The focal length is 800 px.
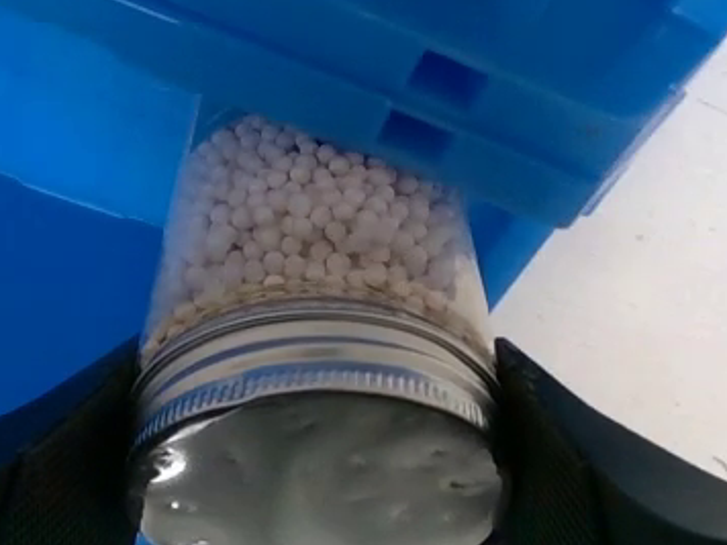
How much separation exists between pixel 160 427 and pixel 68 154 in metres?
0.18

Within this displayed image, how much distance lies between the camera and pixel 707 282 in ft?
0.96

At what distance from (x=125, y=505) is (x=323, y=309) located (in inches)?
1.64

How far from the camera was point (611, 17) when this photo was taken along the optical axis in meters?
0.16

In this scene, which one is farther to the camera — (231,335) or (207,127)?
(207,127)

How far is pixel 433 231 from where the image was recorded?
132 mm

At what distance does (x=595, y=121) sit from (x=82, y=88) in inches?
6.91

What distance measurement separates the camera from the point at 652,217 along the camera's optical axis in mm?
274

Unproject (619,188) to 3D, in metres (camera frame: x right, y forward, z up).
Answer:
(0.085, 0.267, 0.028)

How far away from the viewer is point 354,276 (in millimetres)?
120

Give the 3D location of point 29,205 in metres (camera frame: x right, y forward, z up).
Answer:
(-0.112, 0.266, 0.023)

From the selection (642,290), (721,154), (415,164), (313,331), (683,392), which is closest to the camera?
(313,331)

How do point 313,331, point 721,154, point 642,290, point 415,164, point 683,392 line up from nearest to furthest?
point 313,331, point 415,164, point 721,154, point 642,290, point 683,392

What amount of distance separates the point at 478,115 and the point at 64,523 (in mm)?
82

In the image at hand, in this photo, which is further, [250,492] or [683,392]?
[683,392]

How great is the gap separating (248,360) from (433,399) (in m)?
0.03

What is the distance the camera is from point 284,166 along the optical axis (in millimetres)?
133

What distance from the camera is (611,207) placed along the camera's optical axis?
0.893 feet

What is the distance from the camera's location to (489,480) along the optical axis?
0.378 ft

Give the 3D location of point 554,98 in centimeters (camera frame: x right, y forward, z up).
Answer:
(2.9, 12.2, 2.7)

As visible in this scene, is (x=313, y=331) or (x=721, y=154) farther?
(x=721, y=154)

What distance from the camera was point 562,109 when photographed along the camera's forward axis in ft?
0.40

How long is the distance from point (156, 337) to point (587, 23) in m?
0.10
